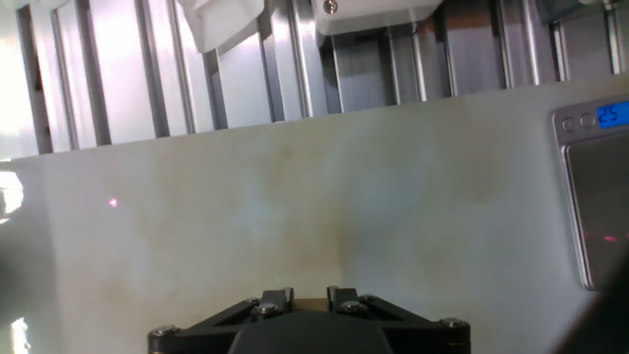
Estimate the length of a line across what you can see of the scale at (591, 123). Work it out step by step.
Real span ≈ 12.6 cm
Edge pixels: (590, 102), (590, 289)
Span in pixels = 289 − 102 = 187 px
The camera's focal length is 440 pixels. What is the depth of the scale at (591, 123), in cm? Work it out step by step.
Depth = focal length × real span ÷ span in pixels = 440 × 12.6 ÷ 187 = 29.6 cm
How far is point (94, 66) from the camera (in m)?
0.30
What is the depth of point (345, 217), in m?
0.30
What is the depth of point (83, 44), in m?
0.30
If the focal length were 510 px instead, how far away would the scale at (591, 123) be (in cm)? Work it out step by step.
Depth = focal length × real span ÷ span in pixels = 510 × 12.6 ÷ 187 = 34.4 cm
